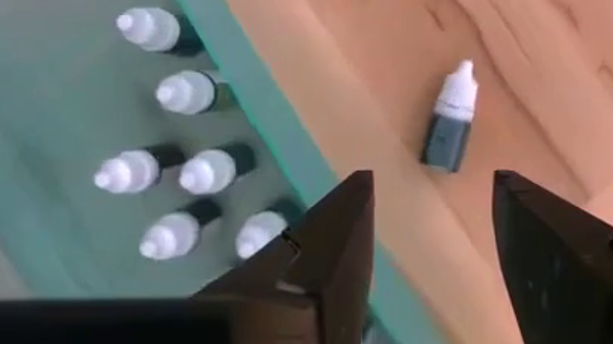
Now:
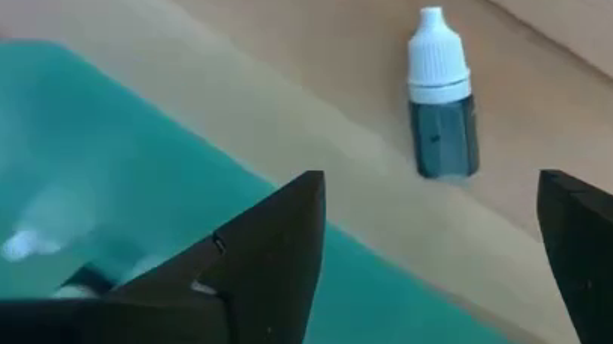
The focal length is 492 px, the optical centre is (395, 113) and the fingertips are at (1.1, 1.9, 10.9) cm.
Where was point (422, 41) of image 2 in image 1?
[455, 77]
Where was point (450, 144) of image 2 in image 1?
[448, 147]
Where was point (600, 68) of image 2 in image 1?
[551, 141]
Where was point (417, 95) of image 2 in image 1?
[440, 108]
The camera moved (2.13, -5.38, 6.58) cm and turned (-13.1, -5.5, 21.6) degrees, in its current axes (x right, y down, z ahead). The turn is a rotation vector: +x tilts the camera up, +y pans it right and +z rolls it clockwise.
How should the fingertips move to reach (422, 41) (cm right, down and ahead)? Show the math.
In image 1: (455, 77)
Lens distortion: small
Corrected for the turn = (455, 77) rotated by (13.1, 5.5, -21.6) degrees = (466, -69)
Parallax in y = -69 - 41 = -110 px
Pixels from centre = -69 - 113 = -182 px
Depth = (focal length * move down - pixels from centre * move ahead) / parallax = (492 * (-5.38) - (-182) * 6.58) / (-110) = (-2646.96 - (-1197.56)) / (-110) = -1449.4 / (-110) = 13.2 cm
Right of the camera = (x - centre x) * depth / focal length = (422 - 395) * 13.2 / 492 = 0.7 cm
Down from the camera = (y - centre y) * depth / focal length = (41 - 113) * 13.2 / 492 = -1.9 cm
Offset = (right, down, depth) - fingertips = (0.7, -1.9, 13.2) - (1.1, 1.9, 10.9) = (-0.4, -3.8, 2.3) cm
Between the fingers? no
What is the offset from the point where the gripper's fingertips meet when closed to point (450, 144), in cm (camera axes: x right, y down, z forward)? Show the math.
In image 1: (448, 147)
Lens distortion: small
Corrected for the turn = (448, 147) rotated by (13.1, 5.5, -21.6) degrees = (484, 4)
Parallax in y = 4 - 144 = -140 px
Pixels from centre = 4 - 113 = -109 px
Depth = (focal length * move down - pixels from centre * move ahead) / parallax = (492 * (-5.38) - (-109) * 6.58) / (-140) = (-2646.96 - (-717.22)) / (-140) = -1929.74 / (-140) = 13.8 cm
Right of the camera = (x - centre x) * depth / focal length = (450 - 395) * 13.8 / 492 = 1.5 cm
Down from the camera = (y - centre y) * depth / focal length = (144 - 113) * 13.8 / 492 = 0.9 cm
Offset = (right, down, depth) - fingertips = (1.5, 0.9, 13.8) - (1.1, 1.9, 10.9) = (0.4, -1.0, 2.9) cm
Between the fingers? no
